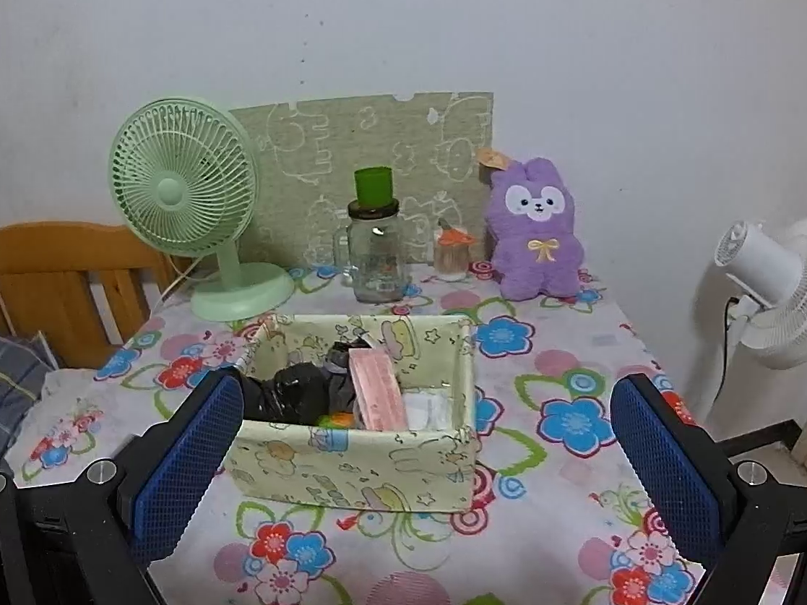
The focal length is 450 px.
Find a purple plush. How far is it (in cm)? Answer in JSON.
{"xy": [539, 254], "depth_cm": 60.4}
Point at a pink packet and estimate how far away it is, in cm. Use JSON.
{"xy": [370, 368], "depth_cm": 34.7}
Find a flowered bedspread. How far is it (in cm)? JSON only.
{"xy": [559, 581], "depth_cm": 23.6}
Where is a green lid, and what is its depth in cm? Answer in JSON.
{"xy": [375, 183], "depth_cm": 58.1}
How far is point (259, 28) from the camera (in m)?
0.614
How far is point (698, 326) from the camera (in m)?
0.825
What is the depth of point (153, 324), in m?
0.578
